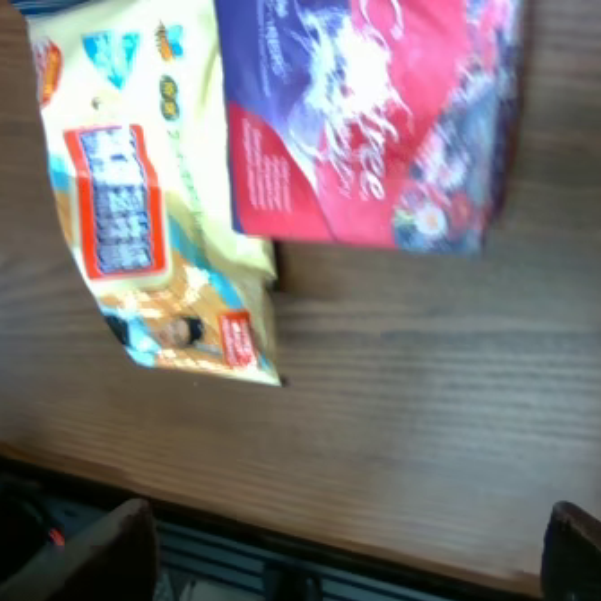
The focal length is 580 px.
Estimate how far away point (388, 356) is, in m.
0.342
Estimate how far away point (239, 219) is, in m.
0.274
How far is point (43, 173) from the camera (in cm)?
37.1
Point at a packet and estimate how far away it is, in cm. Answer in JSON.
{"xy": [374, 81], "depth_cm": 22.4}
